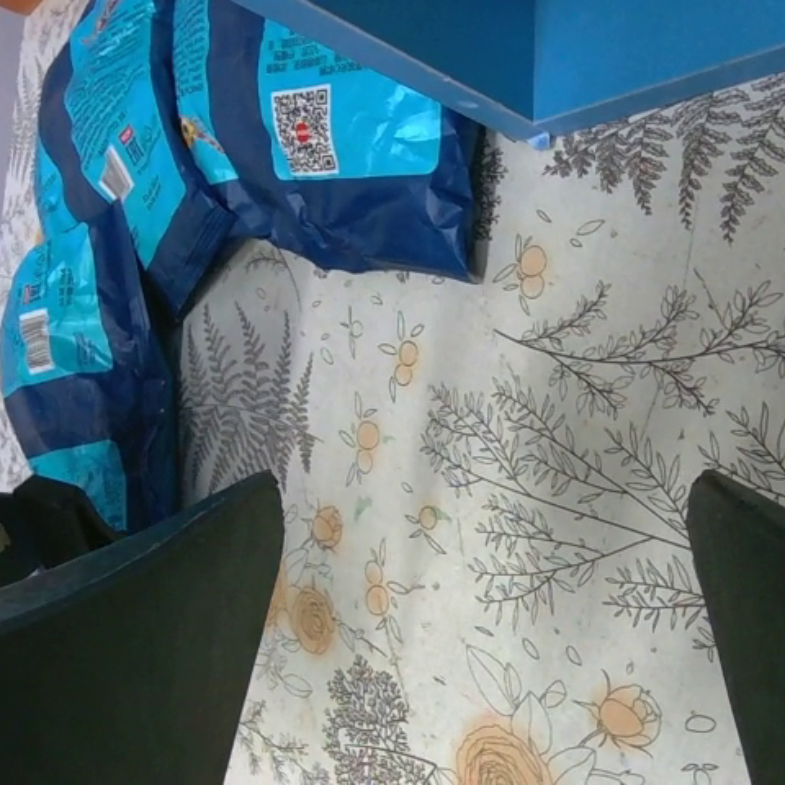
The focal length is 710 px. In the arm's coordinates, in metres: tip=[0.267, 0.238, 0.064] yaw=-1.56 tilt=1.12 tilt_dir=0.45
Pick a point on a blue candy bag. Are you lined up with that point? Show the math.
Blue candy bag: at (84, 368)
Spot straight below the gripper: (630, 479)
Offset right in the picture ≈ -0.283 m
Offset up in the picture ≈ 0.052 m
Picture right, in the arm's axes = (cos(yaw), sin(yaw)) = (cos(-1.56), sin(-1.56)) = (0.011, -1.000)
Picture up, in the arm's axes = (-sin(yaw), cos(yaw)) = (1.000, 0.011)
Move = offset right × picture right + offset up × picture up = -0.283 × (0.011, -1.000) + 0.052 × (1.000, 0.011) = (0.049, 0.284) m
Goal = tip + move = (0.267, 0.238) + (0.049, 0.284) = (0.316, 0.522) m
Distance to move = √(0.049² + 0.284²) = 0.288 m
Lined up (within 0.02 m)? 0.288 ≥ 0.02, so no
